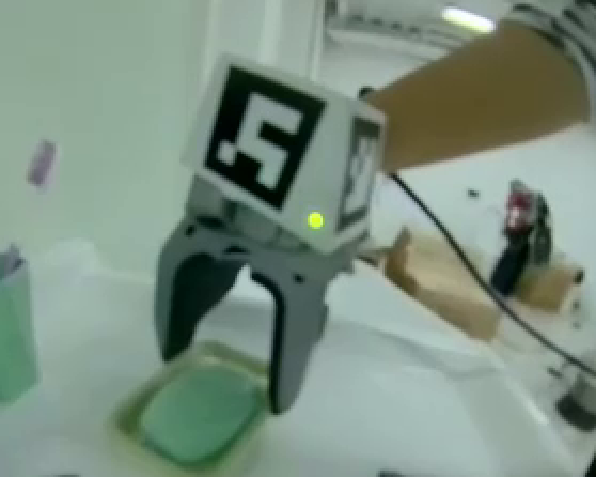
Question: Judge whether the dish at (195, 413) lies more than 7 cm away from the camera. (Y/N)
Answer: Y.

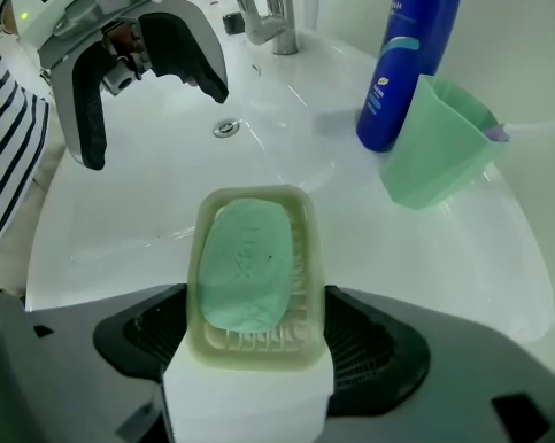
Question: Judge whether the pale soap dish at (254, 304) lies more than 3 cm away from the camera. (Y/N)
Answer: Y.

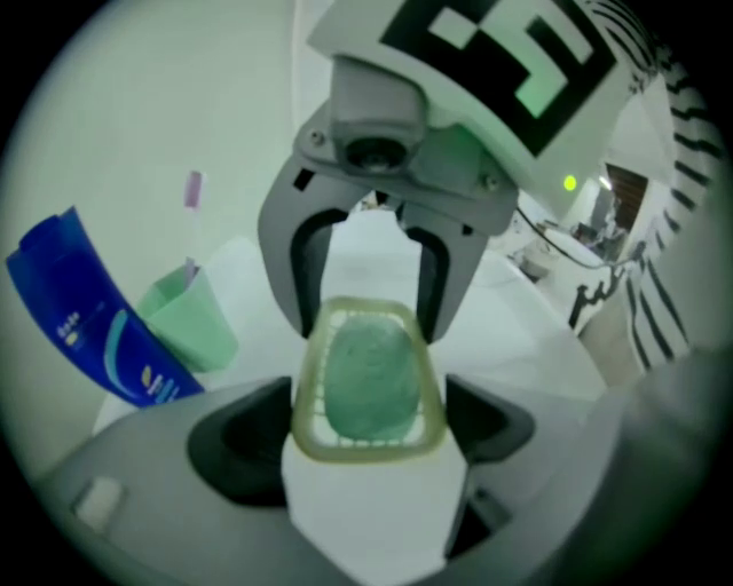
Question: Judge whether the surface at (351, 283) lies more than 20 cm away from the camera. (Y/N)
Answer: Y.

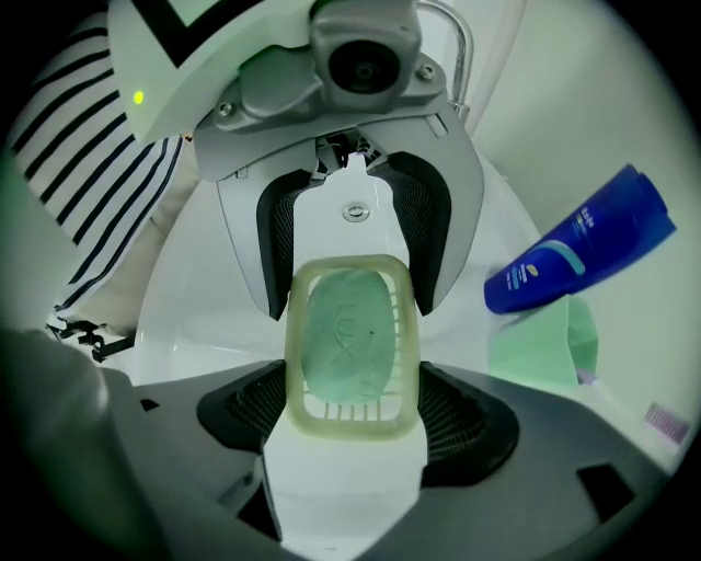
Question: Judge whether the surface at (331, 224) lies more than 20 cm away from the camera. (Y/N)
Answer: Y.

